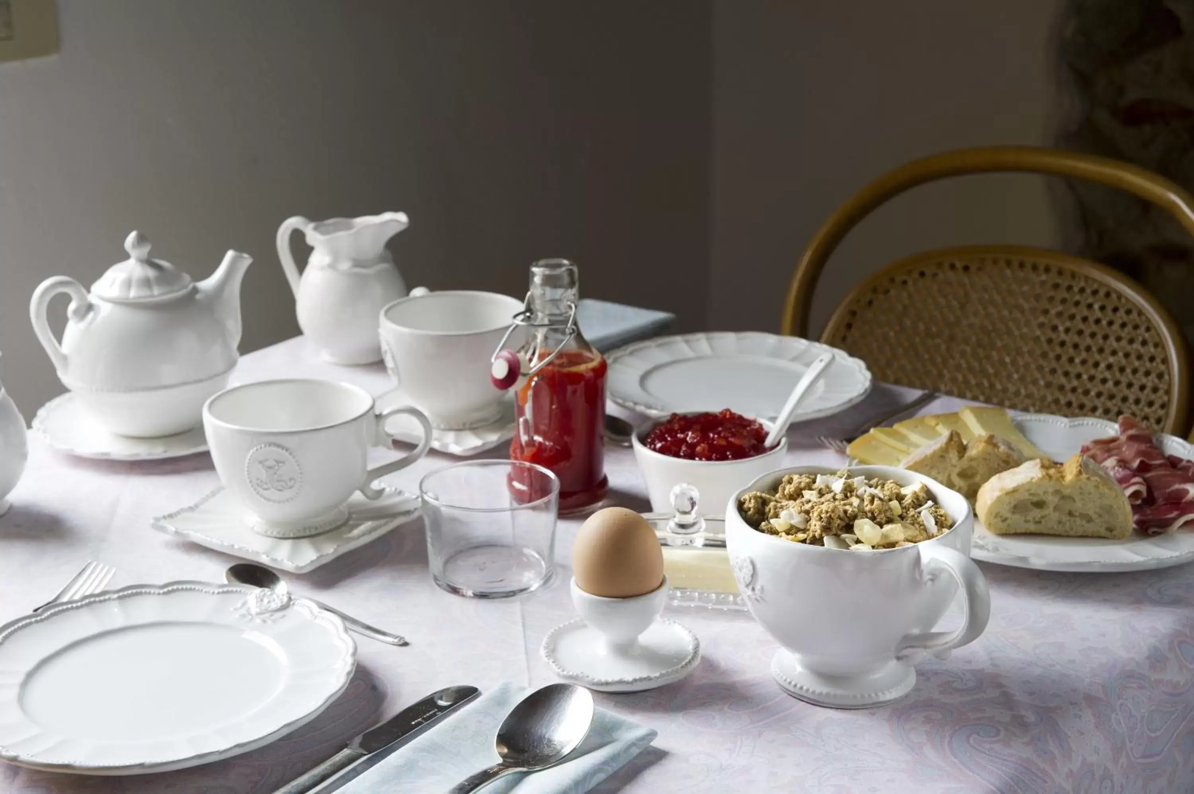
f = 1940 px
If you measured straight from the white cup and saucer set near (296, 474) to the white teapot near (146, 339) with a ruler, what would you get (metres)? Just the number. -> 0.22
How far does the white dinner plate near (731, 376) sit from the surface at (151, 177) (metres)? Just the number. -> 0.71
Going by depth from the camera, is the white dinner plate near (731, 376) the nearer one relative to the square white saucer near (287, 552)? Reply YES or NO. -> NO.
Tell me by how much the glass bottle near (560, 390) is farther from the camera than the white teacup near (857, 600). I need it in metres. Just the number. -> 0.26
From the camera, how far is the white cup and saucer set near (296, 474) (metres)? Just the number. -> 1.24
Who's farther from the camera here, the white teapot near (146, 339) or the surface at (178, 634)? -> white teapot near (146, 339)
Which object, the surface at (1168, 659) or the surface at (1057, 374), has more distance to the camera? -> surface at (1057, 374)
